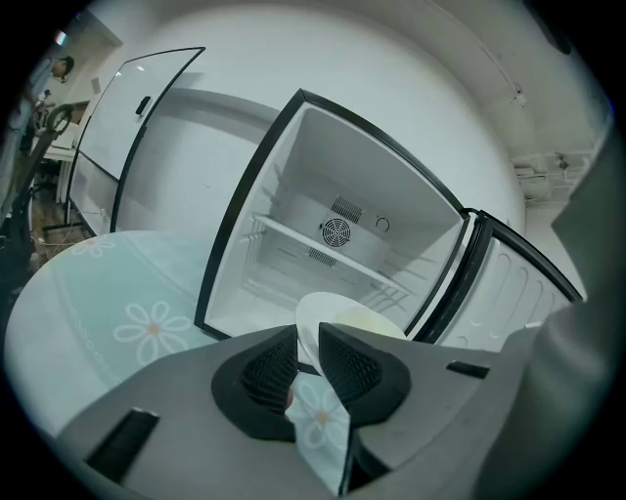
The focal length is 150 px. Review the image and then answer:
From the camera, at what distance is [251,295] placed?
0.364 m

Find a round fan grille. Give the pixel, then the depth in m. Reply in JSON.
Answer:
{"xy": [336, 232], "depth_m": 0.410}

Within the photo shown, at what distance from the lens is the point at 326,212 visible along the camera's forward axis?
401 millimetres

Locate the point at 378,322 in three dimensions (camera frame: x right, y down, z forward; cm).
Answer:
(7.7, 8.6, 15.8)

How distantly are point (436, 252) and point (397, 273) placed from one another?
0.372 feet

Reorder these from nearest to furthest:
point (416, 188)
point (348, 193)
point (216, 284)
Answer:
point (216, 284), point (416, 188), point (348, 193)

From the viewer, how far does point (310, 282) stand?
43.9 centimetres

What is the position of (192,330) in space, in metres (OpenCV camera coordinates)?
(-0.246, 0.163, 0.228)

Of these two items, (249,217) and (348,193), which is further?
(348,193)

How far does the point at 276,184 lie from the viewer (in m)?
0.249

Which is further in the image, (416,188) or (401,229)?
(401,229)

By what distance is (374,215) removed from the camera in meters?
0.413

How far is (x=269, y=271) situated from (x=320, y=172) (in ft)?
1.033

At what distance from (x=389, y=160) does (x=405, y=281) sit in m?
0.262

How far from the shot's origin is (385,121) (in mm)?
502

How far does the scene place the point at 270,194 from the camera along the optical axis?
252 millimetres

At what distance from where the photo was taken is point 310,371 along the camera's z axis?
10.59 inches

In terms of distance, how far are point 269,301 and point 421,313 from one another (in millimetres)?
361
